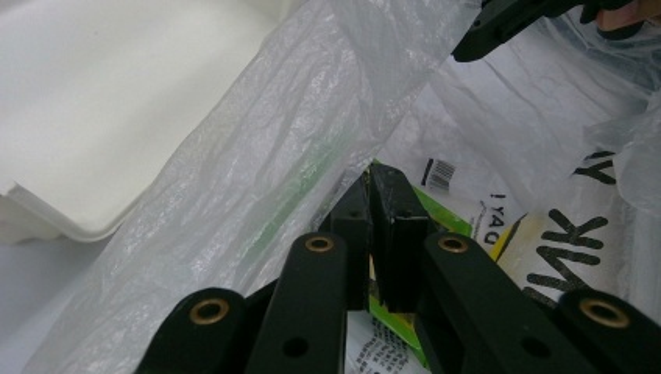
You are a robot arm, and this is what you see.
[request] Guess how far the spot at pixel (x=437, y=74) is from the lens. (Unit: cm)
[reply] 35.7
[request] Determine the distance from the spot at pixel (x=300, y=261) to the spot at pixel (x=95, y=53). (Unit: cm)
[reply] 29.9
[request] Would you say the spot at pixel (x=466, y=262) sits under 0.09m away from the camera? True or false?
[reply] true
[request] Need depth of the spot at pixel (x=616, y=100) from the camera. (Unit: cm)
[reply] 40.1
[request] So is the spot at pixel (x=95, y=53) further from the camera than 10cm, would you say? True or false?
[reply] true
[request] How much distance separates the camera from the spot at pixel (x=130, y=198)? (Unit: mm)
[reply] 230
